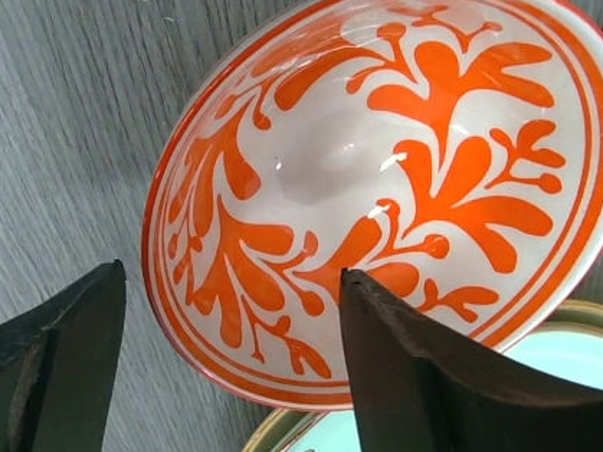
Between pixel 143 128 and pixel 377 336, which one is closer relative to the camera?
pixel 377 336

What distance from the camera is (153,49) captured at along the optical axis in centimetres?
14.8

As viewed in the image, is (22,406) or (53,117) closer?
(22,406)

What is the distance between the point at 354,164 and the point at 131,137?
66 mm

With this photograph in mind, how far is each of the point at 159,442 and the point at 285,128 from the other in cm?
15.7

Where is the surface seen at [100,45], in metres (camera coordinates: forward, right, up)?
(0.143, -0.053, 0.048)

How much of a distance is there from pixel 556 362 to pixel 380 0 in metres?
0.17

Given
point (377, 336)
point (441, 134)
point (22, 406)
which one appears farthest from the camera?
point (441, 134)

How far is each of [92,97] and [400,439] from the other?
0.12 meters

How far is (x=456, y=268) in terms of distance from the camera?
17.3cm

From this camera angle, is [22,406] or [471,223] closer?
[22,406]

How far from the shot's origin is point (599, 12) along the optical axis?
0.18 meters

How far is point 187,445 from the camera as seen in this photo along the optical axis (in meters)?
0.24

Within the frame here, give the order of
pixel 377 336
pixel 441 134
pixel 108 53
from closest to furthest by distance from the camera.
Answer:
pixel 377 336, pixel 108 53, pixel 441 134

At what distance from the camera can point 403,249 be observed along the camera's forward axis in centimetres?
17.9

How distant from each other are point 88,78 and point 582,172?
0.422ft

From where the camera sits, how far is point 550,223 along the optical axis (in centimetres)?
15.6

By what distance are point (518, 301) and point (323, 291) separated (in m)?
0.06

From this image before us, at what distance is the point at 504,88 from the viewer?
0.479 feet

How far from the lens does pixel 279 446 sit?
8.10 inches

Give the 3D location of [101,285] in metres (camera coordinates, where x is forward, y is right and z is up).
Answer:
(0.120, -0.044, -0.013)

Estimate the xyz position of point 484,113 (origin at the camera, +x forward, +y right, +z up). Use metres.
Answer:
(0.156, 0.049, 0.030)

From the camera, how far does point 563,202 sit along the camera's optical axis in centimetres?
15.1
